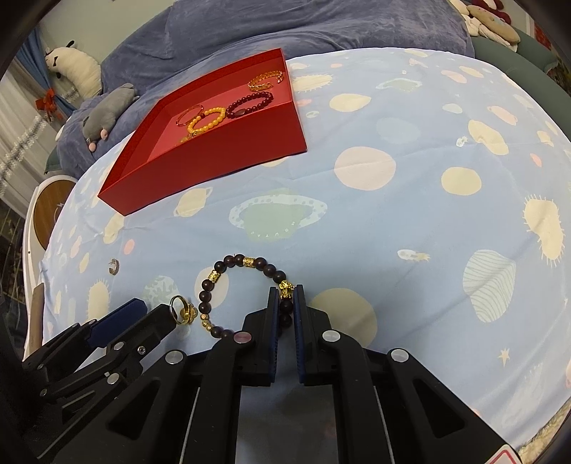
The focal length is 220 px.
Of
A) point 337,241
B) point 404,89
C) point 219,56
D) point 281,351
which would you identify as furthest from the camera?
point 219,56

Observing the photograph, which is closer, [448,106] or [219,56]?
[448,106]

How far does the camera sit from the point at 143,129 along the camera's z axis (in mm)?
265

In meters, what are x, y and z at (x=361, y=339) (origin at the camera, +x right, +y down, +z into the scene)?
(0.039, 0.052, 0.103)

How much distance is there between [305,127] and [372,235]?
0.130 metres

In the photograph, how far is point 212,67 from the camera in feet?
2.117

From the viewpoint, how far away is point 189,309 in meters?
0.140

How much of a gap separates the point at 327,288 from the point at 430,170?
0.118 m

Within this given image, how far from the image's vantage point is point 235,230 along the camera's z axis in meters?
0.161

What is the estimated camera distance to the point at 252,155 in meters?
0.175

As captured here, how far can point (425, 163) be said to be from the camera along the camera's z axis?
140mm

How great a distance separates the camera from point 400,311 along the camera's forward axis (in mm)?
103

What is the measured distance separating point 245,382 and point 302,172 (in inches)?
5.82

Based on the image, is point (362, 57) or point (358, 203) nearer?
point (358, 203)

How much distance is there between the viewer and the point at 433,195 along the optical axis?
127 millimetres

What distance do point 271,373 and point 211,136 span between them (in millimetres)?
162

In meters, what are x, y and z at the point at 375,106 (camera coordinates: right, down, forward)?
(0.092, -0.140, 0.187)
